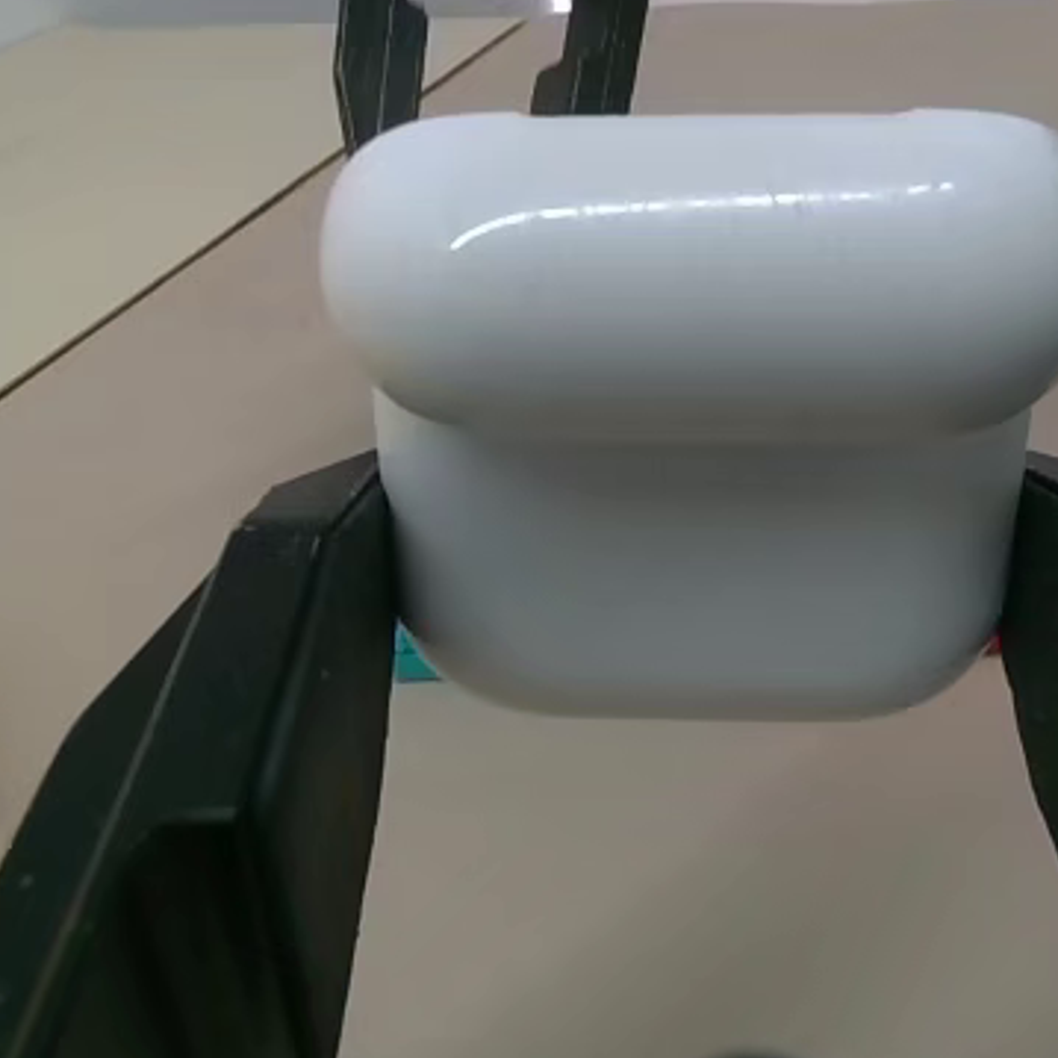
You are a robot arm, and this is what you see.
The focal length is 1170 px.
[request] What width must the gripper clear to close on the case, in centimetres? A rough figure will do. Return JSON.
[reply] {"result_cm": 5}
[request] At what distance from the camera does the case appear, in centimetres? A rough figure will do. Return JSON.
[reply] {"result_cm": 8}
